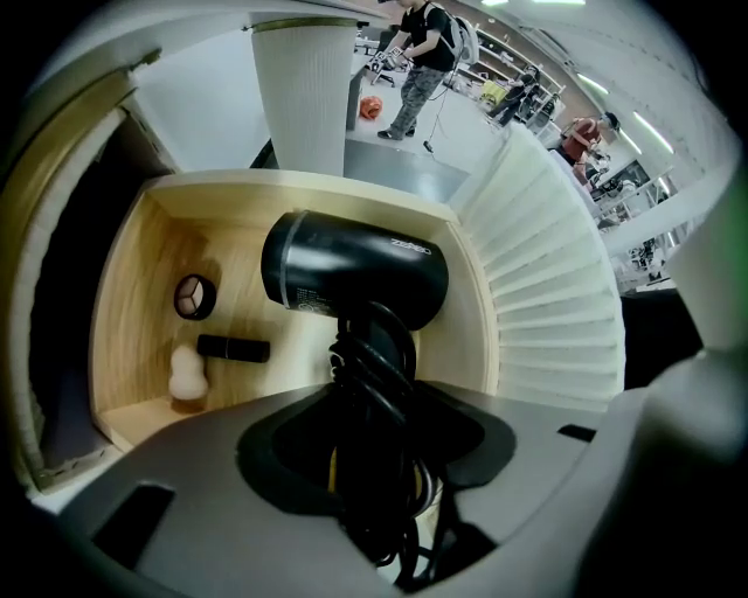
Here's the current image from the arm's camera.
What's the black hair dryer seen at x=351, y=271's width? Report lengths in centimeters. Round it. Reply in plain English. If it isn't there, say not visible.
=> Roughly 5 cm.
